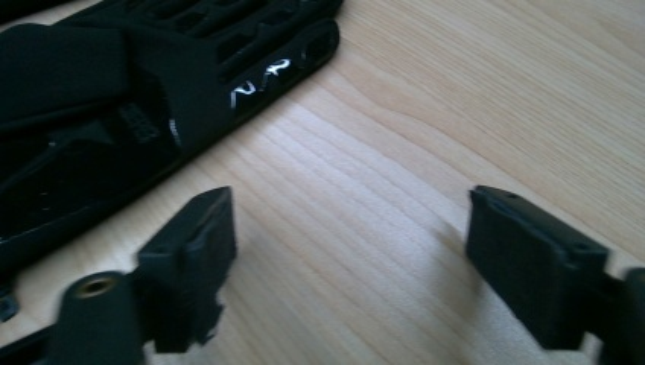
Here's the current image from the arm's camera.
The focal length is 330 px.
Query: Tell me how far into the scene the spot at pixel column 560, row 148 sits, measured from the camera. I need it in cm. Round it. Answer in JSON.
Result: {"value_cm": 13}
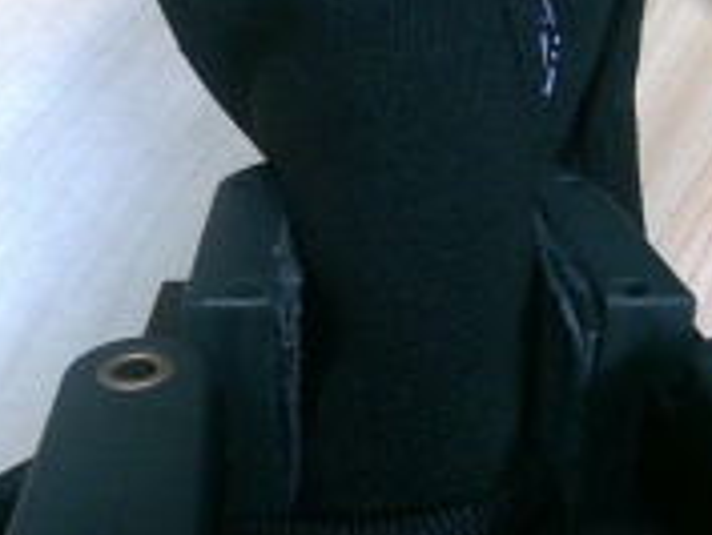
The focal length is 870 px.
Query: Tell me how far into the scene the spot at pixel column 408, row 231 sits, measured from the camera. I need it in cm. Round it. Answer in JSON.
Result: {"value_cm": 9}
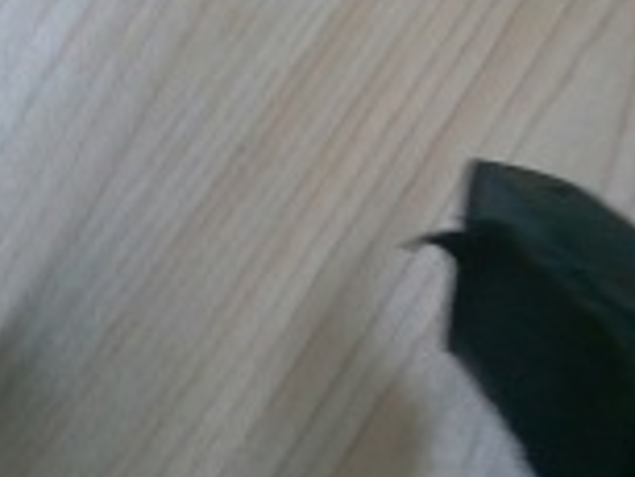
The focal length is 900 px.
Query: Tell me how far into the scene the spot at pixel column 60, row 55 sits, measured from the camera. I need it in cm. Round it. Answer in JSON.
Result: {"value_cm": 13}
